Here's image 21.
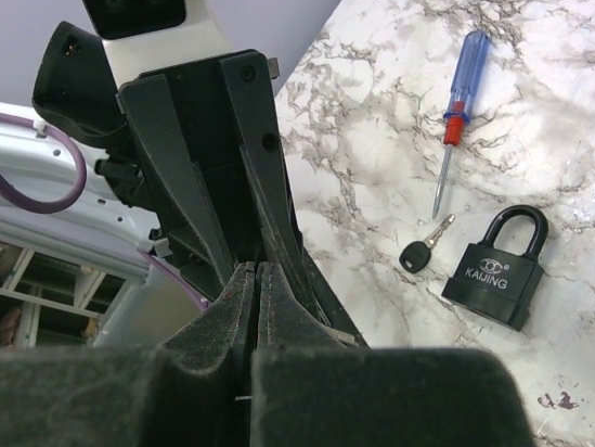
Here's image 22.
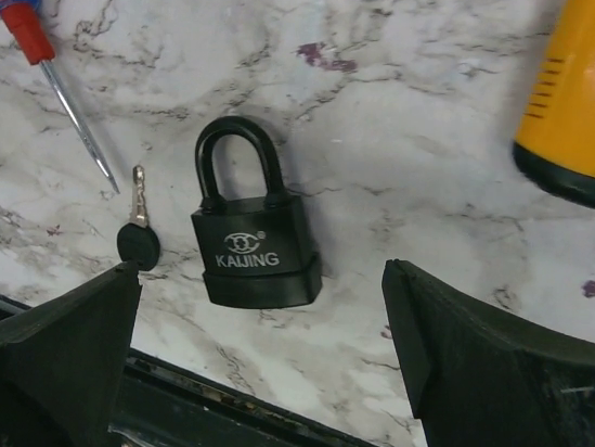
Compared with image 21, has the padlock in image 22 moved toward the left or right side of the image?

Left.

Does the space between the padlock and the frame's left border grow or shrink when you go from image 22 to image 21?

Grow.

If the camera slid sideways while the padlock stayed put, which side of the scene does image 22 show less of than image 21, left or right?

Left.

